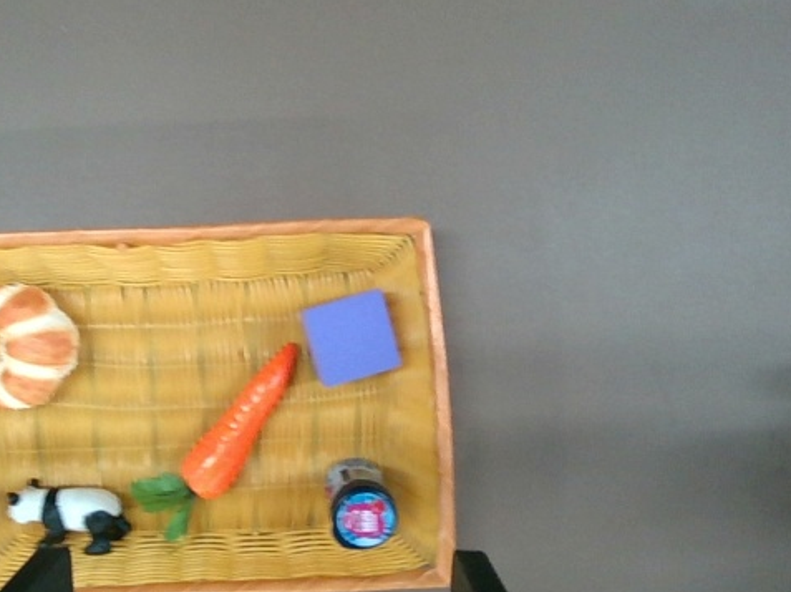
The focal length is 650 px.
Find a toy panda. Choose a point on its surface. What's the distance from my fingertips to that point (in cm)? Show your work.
Where the fingertips would meet: pixel (261, 588), depth ≈ 16.4 cm
Toy panda: pixel (92, 511), depth ≈ 50.8 cm
Ahead = object depth - fingertip depth = 50.8 - 16.4 = 34.4 cm
Right of the fingertips ≈ -15.6 cm
Down from the fingertips ≈ 7.0 cm
Distance = √(ahead² + right² + down²) = √(34.4² + (-15.6)² + 7.0²) = 38.4 cm
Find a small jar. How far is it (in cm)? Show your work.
Position in the image: (360, 503)
Edges: (331, 507), (392, 498)
Apparent span = √((392 - 331)² + (507 - 498)²) = 62 px
True span ≈ 4.4 cm
Distance = focal length × true span / apparent span = 650 × 4.4 / 62 = 46.1 cm
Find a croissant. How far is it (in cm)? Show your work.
Position in the image: (37, 330)
Edges: (25, 409), (28, 286)
Apparent span = √((28 - 25)² + (409 - 286)²) = 123 px
True span ≈ 9.5 cm
Distance = focal length × true span / apparent span = 650 × 9.5 / 123 = 50.2 cm
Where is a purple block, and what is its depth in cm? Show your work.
Position in the image: (350, 334)
Edges: (311, 349), (391, 327)
Apparent span = √((391 - 311)² + (349 - 327)²) = 83 px
True span ≈ 6.2 cm
Distance = focal length × true span / apparent span = 650 × 6.2 / 83 = 48.6 cm
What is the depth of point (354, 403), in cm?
54.1
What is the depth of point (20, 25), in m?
0.523
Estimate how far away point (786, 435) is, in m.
0.566
